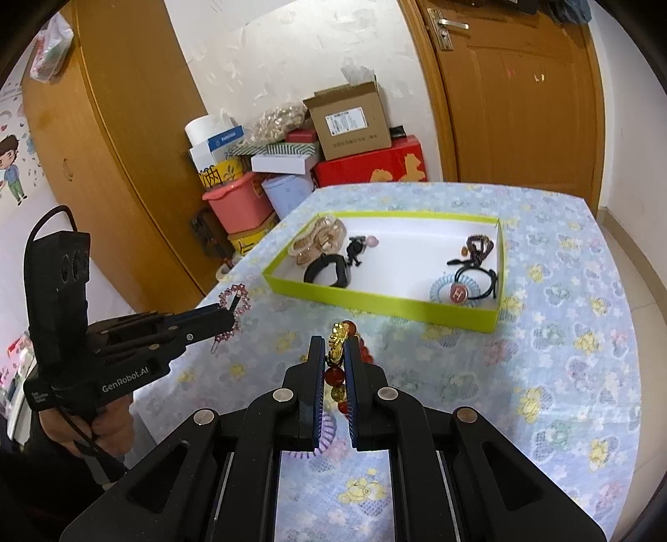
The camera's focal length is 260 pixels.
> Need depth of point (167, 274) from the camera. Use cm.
approximately 85.7 cm
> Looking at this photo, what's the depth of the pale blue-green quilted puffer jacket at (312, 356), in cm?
I don't see the pale blue-green quilted puffer jacket anywhere in the frame.
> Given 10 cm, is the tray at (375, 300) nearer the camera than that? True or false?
false
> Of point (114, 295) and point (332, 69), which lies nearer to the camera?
point (332, 69)
